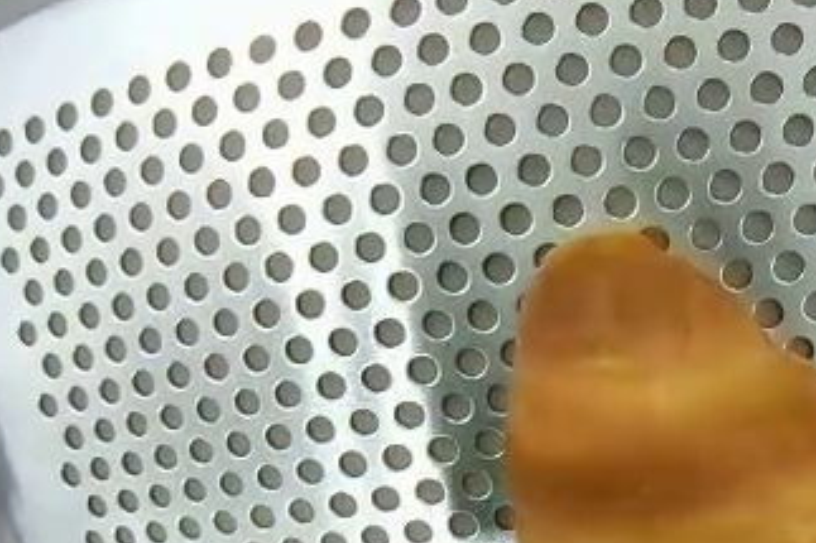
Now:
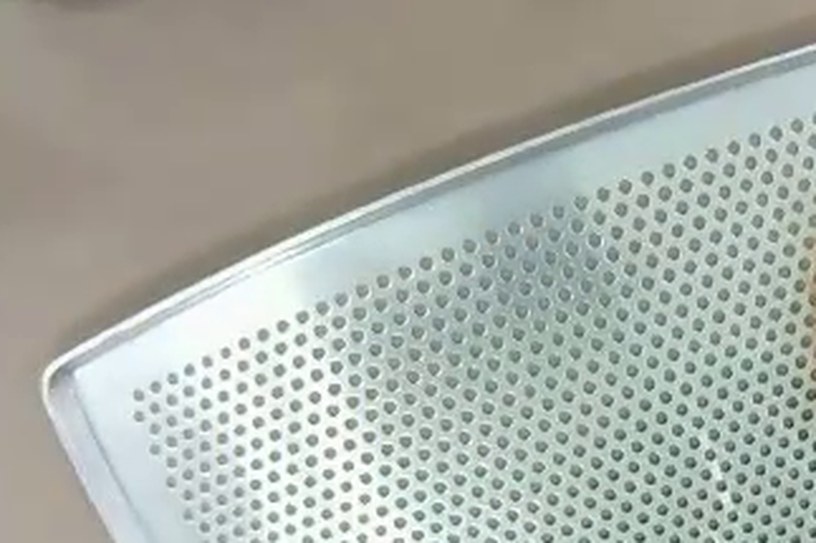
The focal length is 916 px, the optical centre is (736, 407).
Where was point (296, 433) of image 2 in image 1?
[283, 281]
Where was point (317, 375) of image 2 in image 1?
[356, 160]
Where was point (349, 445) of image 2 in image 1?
[391, 335]
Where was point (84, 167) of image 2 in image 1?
out of view
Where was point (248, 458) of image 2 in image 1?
[175, 315]
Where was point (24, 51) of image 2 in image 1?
out of view
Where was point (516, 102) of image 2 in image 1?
out of view
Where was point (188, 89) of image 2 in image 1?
out of view
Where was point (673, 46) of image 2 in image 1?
out of view
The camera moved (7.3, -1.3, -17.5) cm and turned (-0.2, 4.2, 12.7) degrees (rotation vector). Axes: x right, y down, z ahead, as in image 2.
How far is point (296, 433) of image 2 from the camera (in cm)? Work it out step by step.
Match in image 1: (283, 281)
Lens distortion: too large to triangulate
Estimated depth ~ 30.3 cm
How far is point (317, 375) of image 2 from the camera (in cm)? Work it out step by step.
Match in image 1: (356, 160)
Lens distortion: too large to triangulate
Estimated depth ~ 29.9 cm
